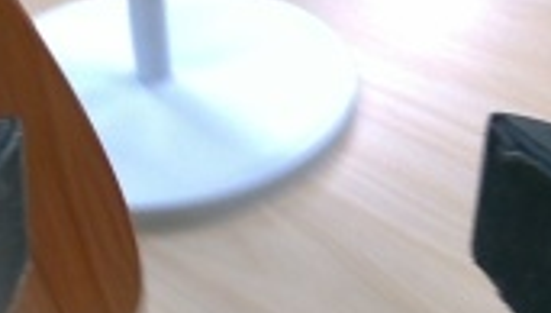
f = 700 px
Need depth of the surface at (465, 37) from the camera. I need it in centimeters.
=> 41.4 cm
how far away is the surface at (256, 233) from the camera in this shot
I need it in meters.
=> 0.291 m
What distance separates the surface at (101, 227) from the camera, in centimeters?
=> 16.1 cm
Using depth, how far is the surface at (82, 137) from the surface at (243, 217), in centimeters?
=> 15.0 cm
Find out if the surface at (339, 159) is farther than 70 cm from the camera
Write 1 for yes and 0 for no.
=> 0
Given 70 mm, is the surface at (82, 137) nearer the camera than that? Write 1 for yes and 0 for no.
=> 0
